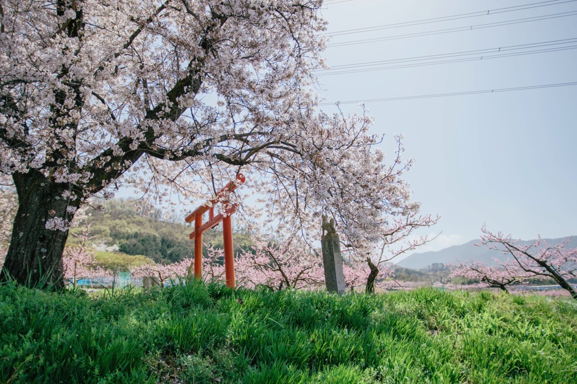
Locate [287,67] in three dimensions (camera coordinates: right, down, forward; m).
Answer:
(-0.02, -2.51, 6.84)

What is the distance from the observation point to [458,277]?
46.1 ft

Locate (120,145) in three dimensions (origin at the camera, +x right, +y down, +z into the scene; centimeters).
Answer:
(-318, -88, 628)

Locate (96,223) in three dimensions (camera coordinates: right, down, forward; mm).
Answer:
(-29199, 4770, 50191)

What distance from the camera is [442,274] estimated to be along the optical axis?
15.3 meters

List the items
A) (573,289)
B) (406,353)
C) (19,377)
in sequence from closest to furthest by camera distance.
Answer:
(19,377), (406,353), (573,289)

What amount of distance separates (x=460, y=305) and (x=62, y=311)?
4.86m

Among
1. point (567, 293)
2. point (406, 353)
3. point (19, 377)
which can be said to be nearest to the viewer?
point (19, 377)

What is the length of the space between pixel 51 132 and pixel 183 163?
2.80m

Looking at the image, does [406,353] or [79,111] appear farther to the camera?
[79,111]

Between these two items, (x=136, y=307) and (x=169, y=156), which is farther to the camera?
(x=169, y=156)

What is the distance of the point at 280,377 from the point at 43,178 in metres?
6.05

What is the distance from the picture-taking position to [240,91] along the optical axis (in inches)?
254

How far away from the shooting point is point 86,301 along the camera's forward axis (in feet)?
10.4

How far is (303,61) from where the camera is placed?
709cm

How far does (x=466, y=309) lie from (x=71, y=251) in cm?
2069

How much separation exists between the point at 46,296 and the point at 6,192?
42.9ft

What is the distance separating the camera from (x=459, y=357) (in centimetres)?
342

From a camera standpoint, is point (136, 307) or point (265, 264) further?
point (265, 264)

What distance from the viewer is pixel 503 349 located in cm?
354

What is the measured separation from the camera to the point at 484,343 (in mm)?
3613

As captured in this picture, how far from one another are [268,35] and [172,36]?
1.83 metres

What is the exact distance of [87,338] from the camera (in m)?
2.18
